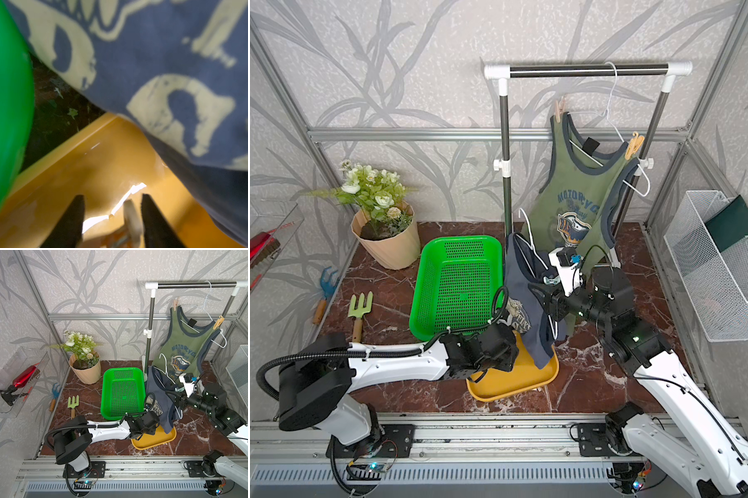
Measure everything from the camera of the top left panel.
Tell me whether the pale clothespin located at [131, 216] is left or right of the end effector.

Relative to the gripper, the pale clothespin located at [131, 216] is on the right.

